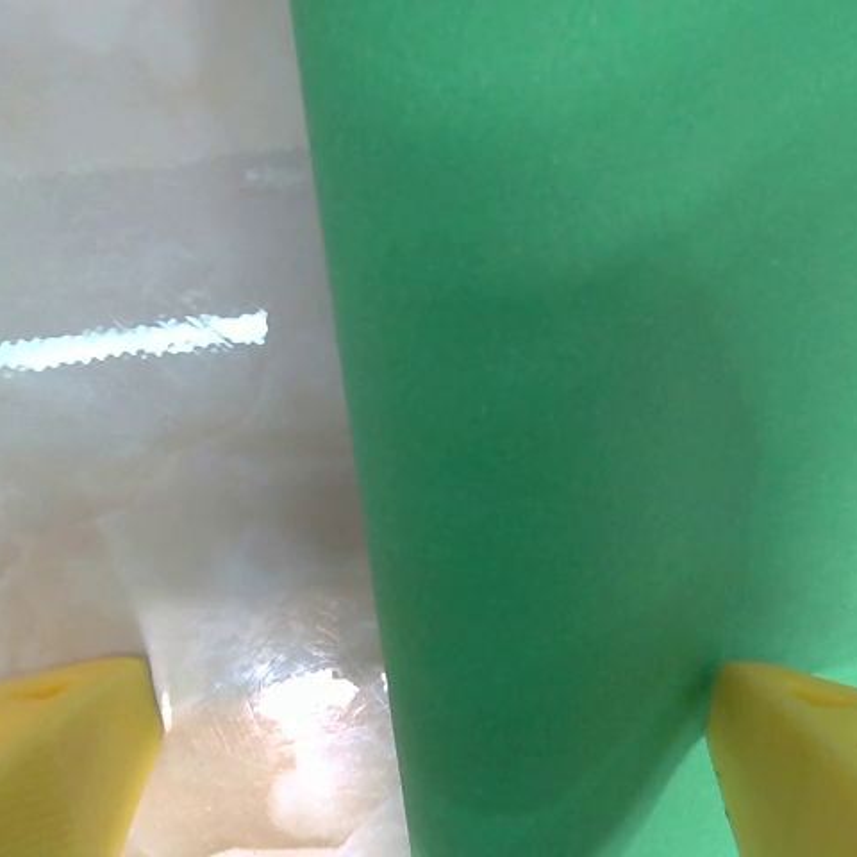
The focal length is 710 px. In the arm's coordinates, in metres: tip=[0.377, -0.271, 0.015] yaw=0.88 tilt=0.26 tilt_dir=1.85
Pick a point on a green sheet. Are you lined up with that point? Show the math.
Green sheet: pixel (672, 257)
Where the gripper would land: (433, 691)
Offset right in the picture ≈ 0.025 m
Offset up in the picture ≈ 0.057 m
Picture right, in the arm's axes = (cos(yaw), sin(yaw)) = (cos(0.88), sin(0.88)) = (0.637, 0.771)
Picture up, in the arm's axes = (-sin(yaw), cos(yaw)) = (-0.771, 0.637)
Move = offset right × picture right + offset up × picture up = 0.025 × (0.637, 0.771) + 0.057 × (-0.771, 0.637) = (-0.028, 0.056) m
Target = tip + move = (0.377, -0.271) + (-0.028, 0.056) = (0.349, -0.215) m
Length of the move = √((-0.028)² + 0.056²) = 0.063 m
Lined up (within 0.02 m)? 0.063 ≥ 0.02, so no
